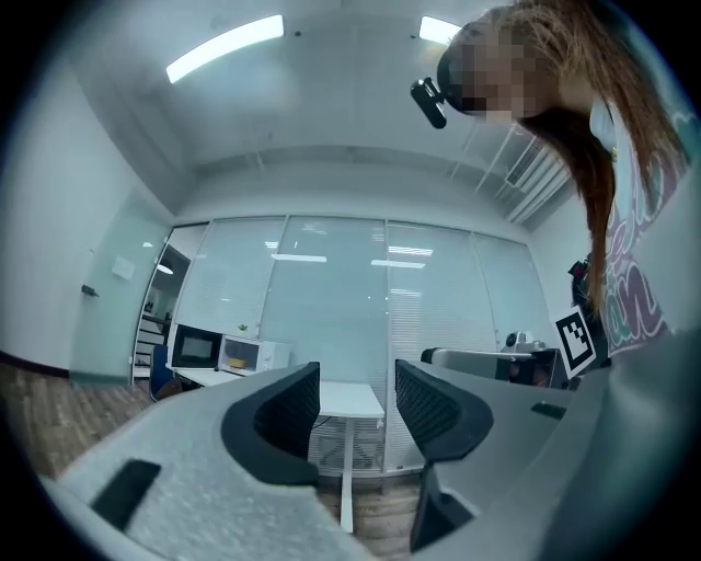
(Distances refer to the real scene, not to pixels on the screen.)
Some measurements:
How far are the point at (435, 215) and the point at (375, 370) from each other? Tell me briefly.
1.78 m or so.
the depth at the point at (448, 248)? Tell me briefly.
I'd say 1.62 m.
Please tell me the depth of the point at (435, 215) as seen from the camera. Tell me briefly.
About 1.77 m from the camera.
